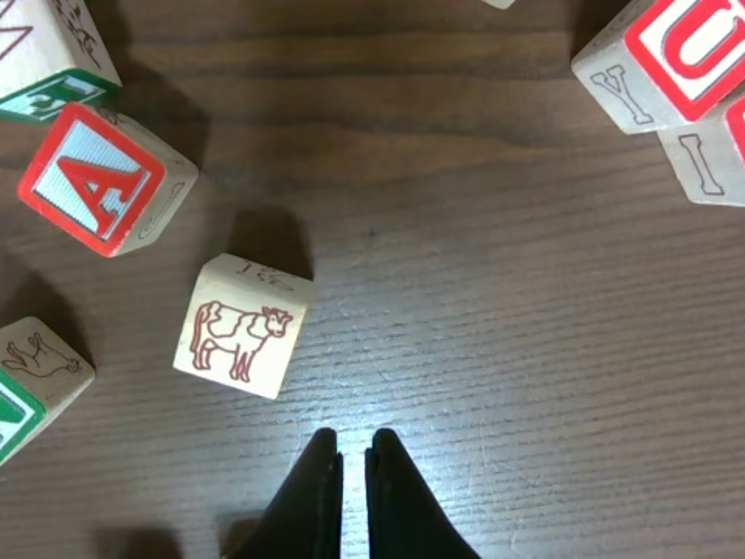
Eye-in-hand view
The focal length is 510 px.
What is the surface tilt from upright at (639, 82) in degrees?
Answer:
approximately 1°
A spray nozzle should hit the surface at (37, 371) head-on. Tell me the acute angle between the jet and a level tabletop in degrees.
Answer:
approximately 2°
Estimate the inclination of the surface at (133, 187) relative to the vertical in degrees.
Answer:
approximately 88°
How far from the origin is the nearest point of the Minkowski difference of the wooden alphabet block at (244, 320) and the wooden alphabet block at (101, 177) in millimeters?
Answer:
approximately 18 millimeters
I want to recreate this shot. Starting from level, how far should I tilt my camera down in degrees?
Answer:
approximately 78°
